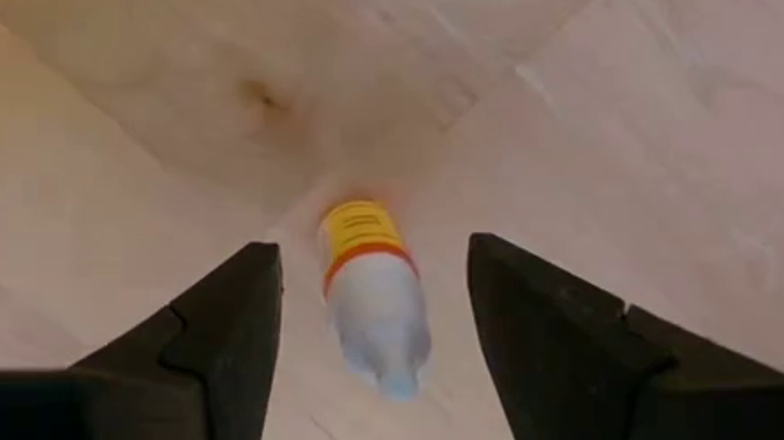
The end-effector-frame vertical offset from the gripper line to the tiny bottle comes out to 0.1 centimeters down.
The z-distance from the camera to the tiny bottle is 10.2 centimeters.
